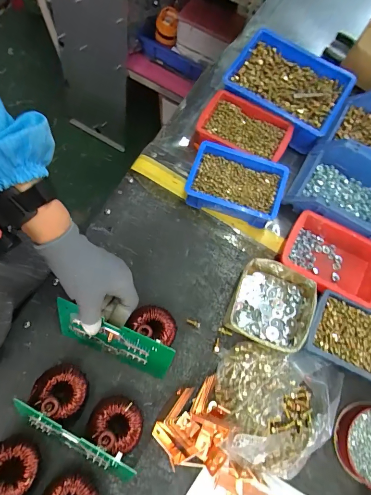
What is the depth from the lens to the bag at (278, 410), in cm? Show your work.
Opposite edges: (279, 352), (279, 478)
True span parallel to the image plane ≈ 17.1 cm
Span in pixels = 478 - 352 = 126 px
Focal length ≈ 320 px
Depth = focal length × true span / span in pixels = 320 × 17.1 / 126 = 43.4 cm
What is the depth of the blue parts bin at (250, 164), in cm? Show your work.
Opposite edges: (189, 170), (281, 200)
True span parallel to the image plane ≈ 15.9 cm
Span in pixels = √((281 - 189)² + (200 - 170)²) = 97 px
Depth = focal length × true span / span in pixels = 320 × 15.9 / 97 = 52.5 cm
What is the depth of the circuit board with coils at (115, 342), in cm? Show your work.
Opposite edges: (57, 310), (171, 363)
True span parallel to the image plane ≈ 18.0 cm
Span in pixels = √((171 - 57)² + (363 - 310)²) = 126 px
Depth = focal length × true span / span in pixels = 320 × 18.0 / 126 = 45.7 cm
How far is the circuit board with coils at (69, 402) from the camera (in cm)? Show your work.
Opposite edges: (13, 398), (135, 472)
True span parallel to the image plane ≈ 18.3 cm
Span in pixels = √((135 - 13)² + (472 - 398)²) = 143 px
Depth = focal length × true span / span in pixels = 320 × 18.3 / 143 = 41.0 cm
